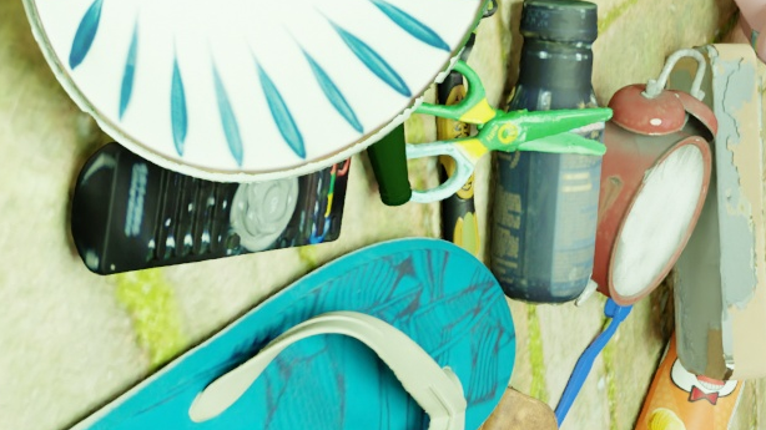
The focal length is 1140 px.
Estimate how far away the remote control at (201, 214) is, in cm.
44.2
